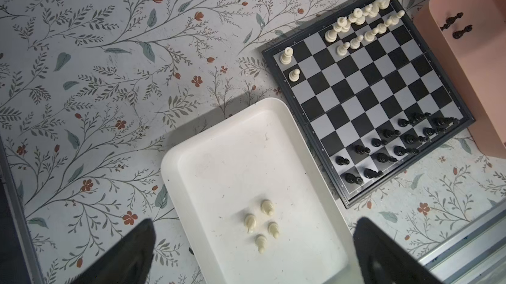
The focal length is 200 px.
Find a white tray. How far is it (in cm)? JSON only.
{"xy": [247, 161], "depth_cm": 30.5}
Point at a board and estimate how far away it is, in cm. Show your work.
Location: (349, 97)
Endpoints: (327, 17), (410, 164)
Span in pixels = √((410 − 327)² + (164 − 17)²) = 169 px
Real span ≈ 24.6 cm
Depth = focal length × real span / span in pixels = 200 × 24.6 / 169 = 29.1 cm
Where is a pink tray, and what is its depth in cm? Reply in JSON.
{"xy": [493, 62], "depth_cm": 35.5}
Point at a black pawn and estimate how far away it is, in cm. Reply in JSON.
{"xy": [342, 160], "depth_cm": 29.0}
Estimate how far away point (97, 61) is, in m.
0.319
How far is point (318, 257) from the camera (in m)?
0.291
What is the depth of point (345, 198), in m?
0.288
